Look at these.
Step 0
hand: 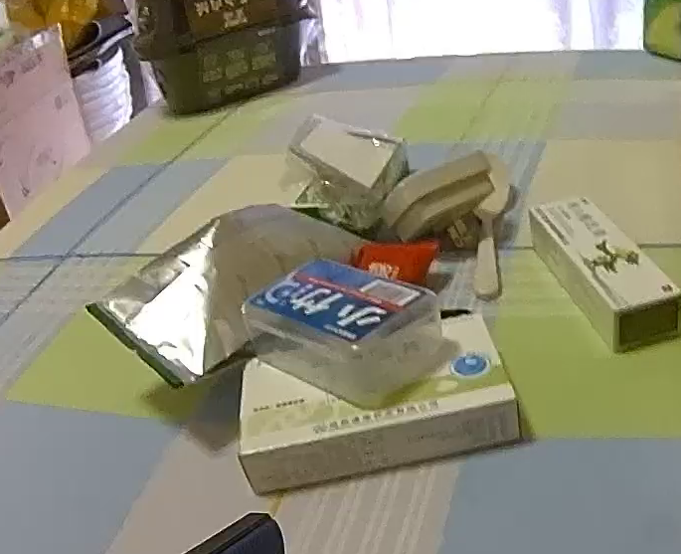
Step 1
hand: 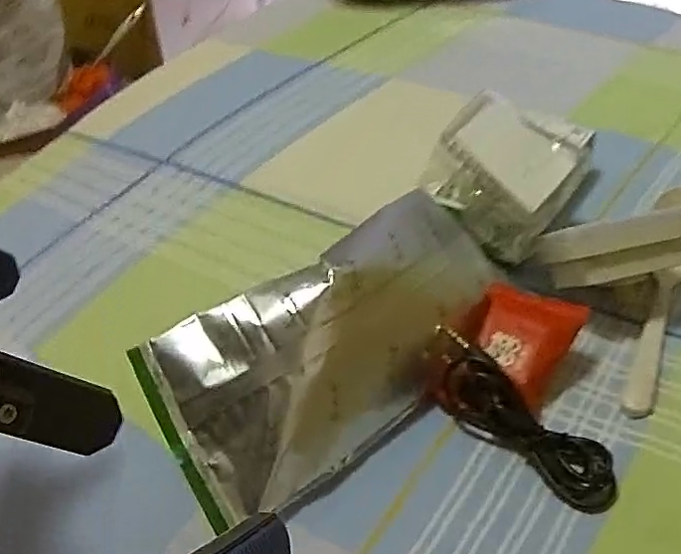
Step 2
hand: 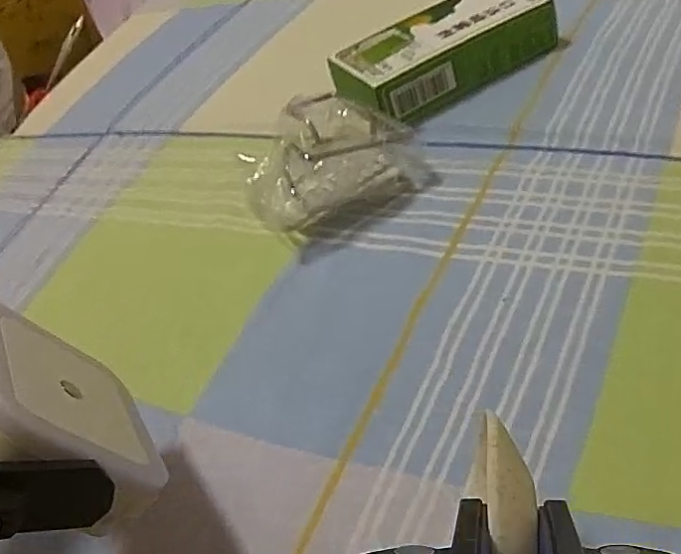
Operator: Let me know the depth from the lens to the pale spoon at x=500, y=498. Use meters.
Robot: 0.121 meters
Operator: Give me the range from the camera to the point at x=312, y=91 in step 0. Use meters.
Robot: 0.833 meters
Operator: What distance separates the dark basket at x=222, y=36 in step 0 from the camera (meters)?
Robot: 0.790 meters
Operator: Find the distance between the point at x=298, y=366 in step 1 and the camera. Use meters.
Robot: 0.285 meters
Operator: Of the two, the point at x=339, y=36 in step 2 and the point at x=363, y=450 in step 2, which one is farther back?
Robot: the point at x=339, y=36 in step 2
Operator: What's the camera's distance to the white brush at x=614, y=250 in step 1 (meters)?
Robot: 0.317 meters
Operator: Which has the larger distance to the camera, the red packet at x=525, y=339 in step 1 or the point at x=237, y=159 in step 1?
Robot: the point at x=237, y=159 in step 1
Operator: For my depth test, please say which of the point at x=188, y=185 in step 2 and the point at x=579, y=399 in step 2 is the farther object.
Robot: the point at x=188, y=185 in step 2
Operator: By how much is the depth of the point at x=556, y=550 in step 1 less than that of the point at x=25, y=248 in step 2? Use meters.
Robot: 0.168 meters
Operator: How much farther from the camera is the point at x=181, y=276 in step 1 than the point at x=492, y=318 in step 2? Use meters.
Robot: 0.147 meters
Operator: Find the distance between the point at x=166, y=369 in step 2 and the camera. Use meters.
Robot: 0.306 meters
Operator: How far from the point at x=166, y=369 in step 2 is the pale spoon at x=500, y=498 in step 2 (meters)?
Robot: 0.210 meters
